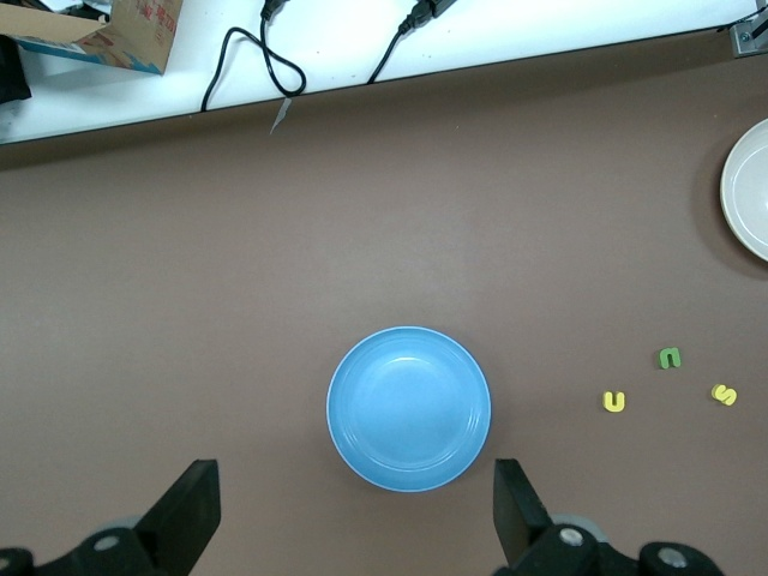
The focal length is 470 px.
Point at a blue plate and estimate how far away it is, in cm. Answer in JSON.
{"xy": [409, 399], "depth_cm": 57.8}
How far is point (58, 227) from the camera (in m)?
0.63
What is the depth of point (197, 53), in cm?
64.1
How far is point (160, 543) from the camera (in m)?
0.11
